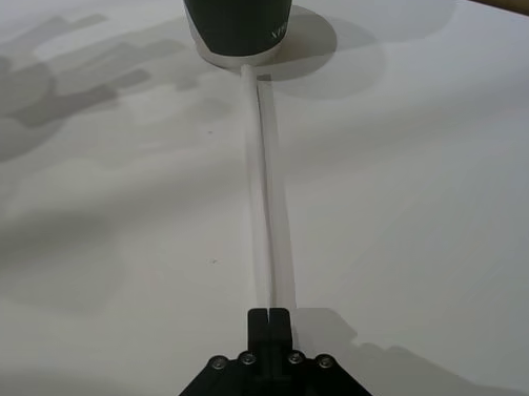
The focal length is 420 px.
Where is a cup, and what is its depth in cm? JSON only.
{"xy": [238, 15], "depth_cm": 23.7}
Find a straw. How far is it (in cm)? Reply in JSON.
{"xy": [258, 192], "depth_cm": 22.1}
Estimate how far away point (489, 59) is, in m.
0.279
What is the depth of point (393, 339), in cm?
17.9
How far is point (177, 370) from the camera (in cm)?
17.2
